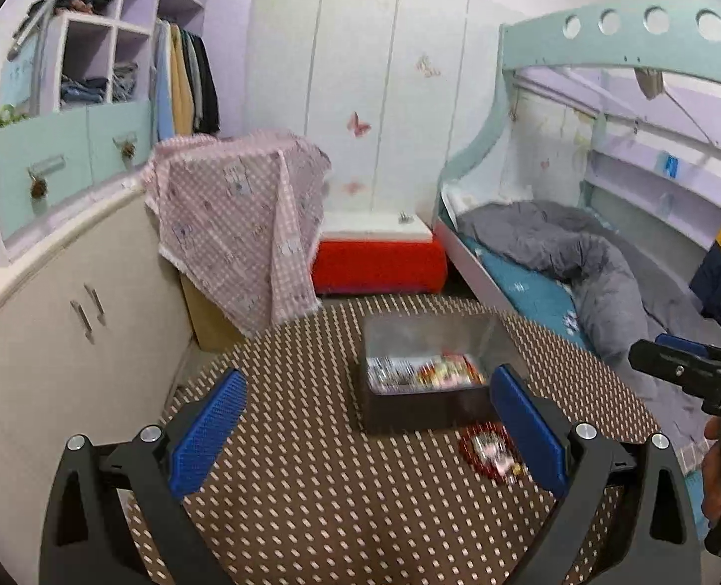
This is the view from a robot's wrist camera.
which one closer to camera, the point at x=541, y=371 or the point at x=428, y=215? Use a full sentence. For the point at x=541, y=371 versus the point at x=428, y=215, closer to the camera is the point at x=541, y=371.
Between the point at x=157, y=338 and the point at x=464, y=28, which is further from where the shot was taken? Use a full sentence. Of the point at x=464, y=28 and the point at x=157, y=338, the one farther from the camera is the point at x=464, y=28.
What's the depth to the point at x=371, y=485? Answer in a sentence. The distance from the camera to the point at x=371, y=485 comes out to 8 inches.
